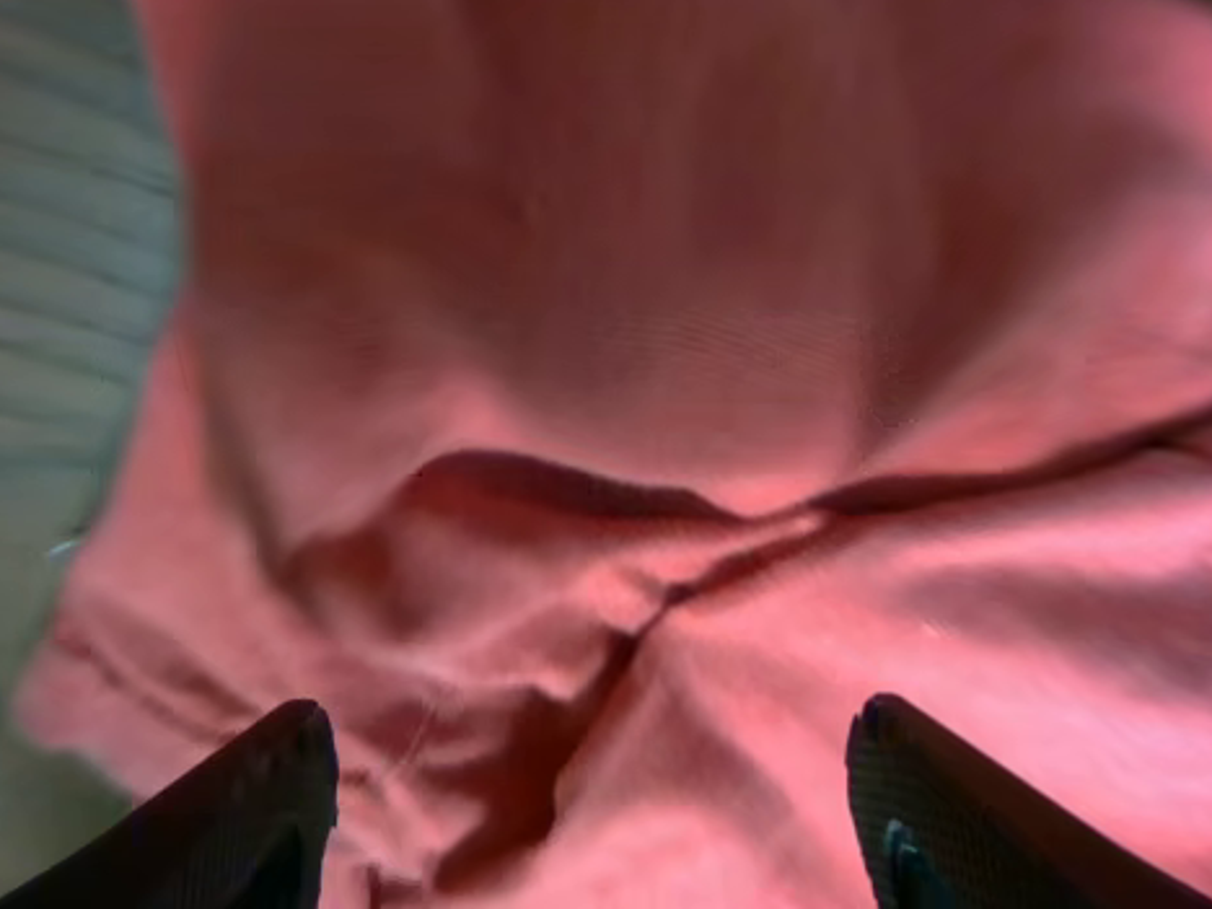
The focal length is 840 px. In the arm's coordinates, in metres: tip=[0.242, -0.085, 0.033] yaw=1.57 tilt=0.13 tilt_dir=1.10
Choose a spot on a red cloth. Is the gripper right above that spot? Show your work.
Red cloth: at (785, 356)
Where the gripper would land: (562, 565)
Offset right in the image: about 0.031 m
Offset up in the image: about 0.030 m
Image right, in the arm's axes = (cos(yaw), sin(yaw)) = (cos(1.57), sin(1.57)) = (0.001, 1.000)
Image up, in the arm's axes = (-sin(yaw), cos(yaw)) = (-1.000, 0.001)
Move = offset right * image right + offset up * image up = 0.031 * (0.001, 1.000) + 0.030 * (-1.000, 0.001) = (-0.030, 0.031) m
New position = tip + move = (0.242, -0.085) + (-0.030, 0.031) = (0.212, -0.054) m
Length of the move = sqrt((-0.030)^2 + 0.031^2) = 0.043 m
Lined up (within 0.02 m)? 0.043 >= 0.02, so no
